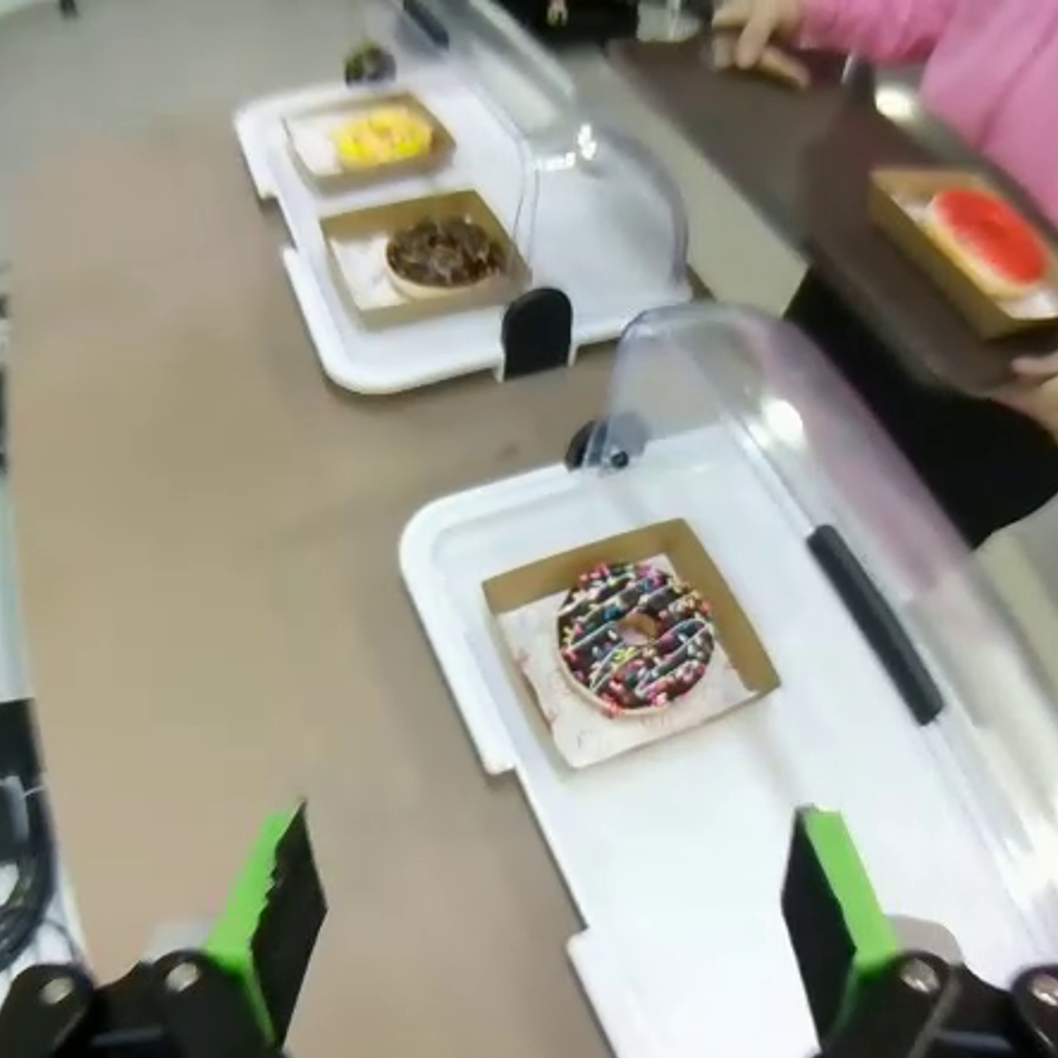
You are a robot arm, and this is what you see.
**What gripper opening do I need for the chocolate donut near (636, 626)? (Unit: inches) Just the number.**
3.6

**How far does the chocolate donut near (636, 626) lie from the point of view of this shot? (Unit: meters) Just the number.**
0.508

